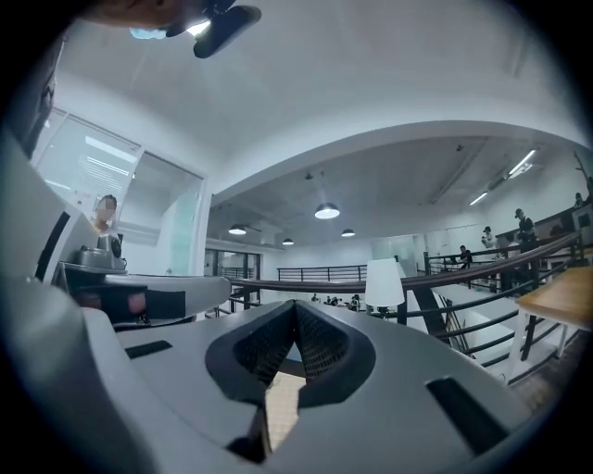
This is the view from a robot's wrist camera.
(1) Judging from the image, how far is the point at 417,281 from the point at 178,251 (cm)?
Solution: 241.5
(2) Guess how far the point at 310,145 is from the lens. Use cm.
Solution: 117.1
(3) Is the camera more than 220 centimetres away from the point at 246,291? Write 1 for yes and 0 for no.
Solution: 0
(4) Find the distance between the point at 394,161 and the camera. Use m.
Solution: 2.499
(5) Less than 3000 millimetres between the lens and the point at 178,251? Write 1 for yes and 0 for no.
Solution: 1
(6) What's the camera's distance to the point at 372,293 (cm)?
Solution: 46.1
